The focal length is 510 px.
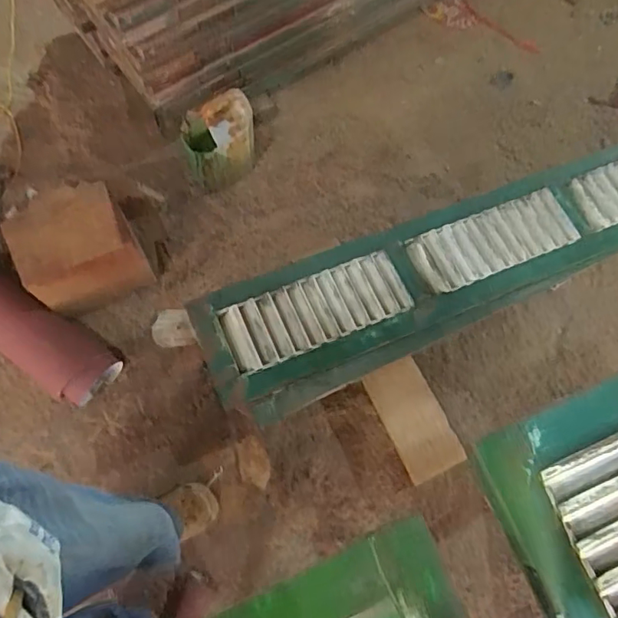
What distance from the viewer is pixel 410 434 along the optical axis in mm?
1339

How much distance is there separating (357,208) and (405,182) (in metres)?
0.19

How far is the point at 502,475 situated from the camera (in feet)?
1.98

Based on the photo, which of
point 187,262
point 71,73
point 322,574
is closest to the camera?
point 322,574

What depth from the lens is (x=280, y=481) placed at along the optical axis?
4.340ft

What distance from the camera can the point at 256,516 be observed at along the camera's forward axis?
51.36 inches

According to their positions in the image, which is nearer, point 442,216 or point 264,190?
point 442,216

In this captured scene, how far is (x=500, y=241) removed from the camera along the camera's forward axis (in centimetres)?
139.2

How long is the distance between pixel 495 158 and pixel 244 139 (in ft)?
2.66

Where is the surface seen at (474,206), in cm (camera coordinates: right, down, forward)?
(46.5, -28.8, 144.7)

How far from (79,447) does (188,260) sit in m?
0.58

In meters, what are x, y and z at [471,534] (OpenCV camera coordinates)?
(0.411, 0.569, 1.297)

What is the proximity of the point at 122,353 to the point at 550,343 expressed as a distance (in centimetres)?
119.7

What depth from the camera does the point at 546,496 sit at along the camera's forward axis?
0.59 m

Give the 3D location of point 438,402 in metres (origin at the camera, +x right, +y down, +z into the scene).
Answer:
(0.344, 0.247, 1.364)

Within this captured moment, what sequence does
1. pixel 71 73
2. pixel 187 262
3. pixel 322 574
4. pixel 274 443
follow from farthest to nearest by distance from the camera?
1. pixel 71 73
2. pixel 187 262
3. pixel 274 443
4. pixel 322 574

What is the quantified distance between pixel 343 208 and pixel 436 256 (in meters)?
0.36

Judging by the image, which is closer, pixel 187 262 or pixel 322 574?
pixel 322 574

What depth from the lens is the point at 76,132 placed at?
1.73m

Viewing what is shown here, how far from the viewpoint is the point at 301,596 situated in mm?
551

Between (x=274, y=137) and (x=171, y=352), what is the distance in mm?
748

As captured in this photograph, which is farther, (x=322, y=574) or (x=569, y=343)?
(x=569, y=343)

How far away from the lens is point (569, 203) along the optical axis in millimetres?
1471
